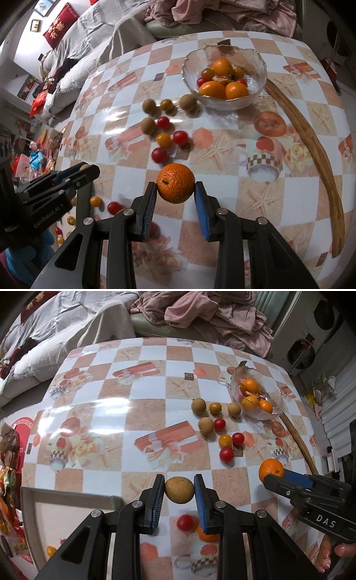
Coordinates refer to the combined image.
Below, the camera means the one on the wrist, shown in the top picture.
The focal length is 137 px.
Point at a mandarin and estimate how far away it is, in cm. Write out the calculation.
Pixel: (176, 183)
Endpoints: (161, 169), (189, 197)
Size in pixels = sqrt((189 - 161)^2 + (197 - 169)^2) = 40 px
True size ≈ 3.3 cm
Distance from the camera = focal length * true size / size in pixels = 137 * 3.3 / 40 = 11.3 cm
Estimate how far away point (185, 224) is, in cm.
15.9
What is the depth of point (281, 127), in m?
0.146
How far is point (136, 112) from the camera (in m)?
0.245
